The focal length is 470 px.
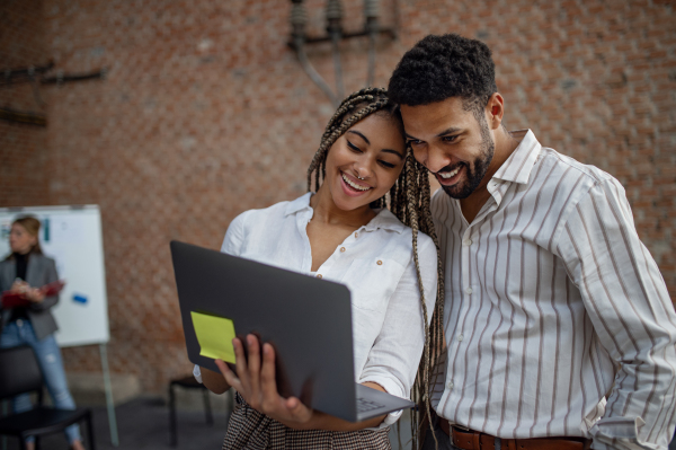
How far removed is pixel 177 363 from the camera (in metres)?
4.59

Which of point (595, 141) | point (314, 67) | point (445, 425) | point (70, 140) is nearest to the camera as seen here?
point (445, 425)

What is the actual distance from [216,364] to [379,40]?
3.55 metres

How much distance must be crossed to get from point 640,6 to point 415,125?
10.5ft

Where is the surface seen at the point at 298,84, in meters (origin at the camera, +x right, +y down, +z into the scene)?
(-0.36, -1.26, 4.21)

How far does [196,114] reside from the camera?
14.7 ft

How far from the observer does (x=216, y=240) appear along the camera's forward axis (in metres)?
4.49

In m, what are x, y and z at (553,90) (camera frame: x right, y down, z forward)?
(1.64, -1.02, 3.58)

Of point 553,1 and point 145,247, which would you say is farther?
point 145,247

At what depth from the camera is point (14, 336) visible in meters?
3.64

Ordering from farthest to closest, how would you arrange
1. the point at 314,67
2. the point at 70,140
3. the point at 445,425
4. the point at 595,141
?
the point at 70,140, the point at 314,67, the point at 595,141, the point at 445,425

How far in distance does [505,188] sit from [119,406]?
464 cm

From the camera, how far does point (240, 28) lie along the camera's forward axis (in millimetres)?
4340

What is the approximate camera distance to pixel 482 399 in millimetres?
1205

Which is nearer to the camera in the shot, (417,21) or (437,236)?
(437,236)

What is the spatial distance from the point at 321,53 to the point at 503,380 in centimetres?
356

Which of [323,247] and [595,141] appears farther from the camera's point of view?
[595,141]

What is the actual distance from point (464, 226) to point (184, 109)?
151 inches

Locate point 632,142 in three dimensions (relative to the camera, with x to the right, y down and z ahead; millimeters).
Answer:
(2142, -598, 3432)

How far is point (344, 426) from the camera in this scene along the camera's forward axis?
41.8 inches

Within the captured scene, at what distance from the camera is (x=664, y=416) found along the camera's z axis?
1012 mm

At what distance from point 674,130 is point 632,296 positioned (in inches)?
118

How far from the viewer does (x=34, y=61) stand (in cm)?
505
